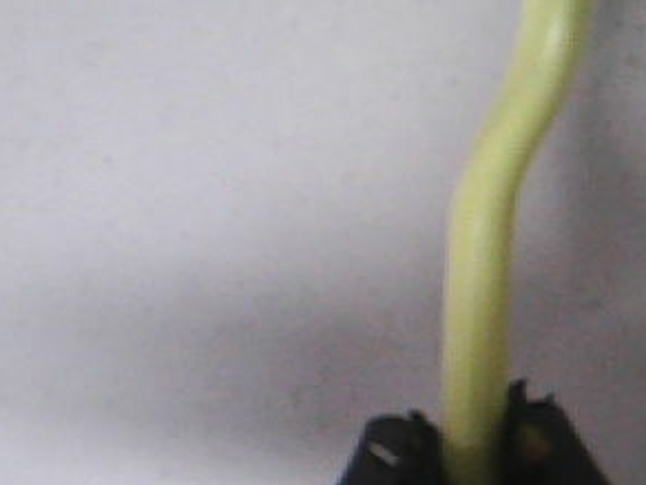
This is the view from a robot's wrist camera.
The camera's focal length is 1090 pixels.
Is it more than 30 cm from the camera to the spot at pixel <554, 100>? Return a boolean.
false
Is it more than 5.6 cm from the camera to the spot at pixel <496, 455>? Return a boolean.
true
Is it more than 38 cm from the camera to the spot at pixel <47, 450>? Return a boolean.
false
Is it more than 10 cm from the camera to the spot at pixel <14, 246>? Return a boolean.
true
Is it more than 10 cm from the camera to the spot at pixel <100, 306>? Return a boolean.
true
Is it more than 20 cm from the camera to the spot at pixel <1, 242>? Return a boolean.
false
For this image, determine the depth of the spot at pixel <589, 468>. Use centimeters.
9.7 cm
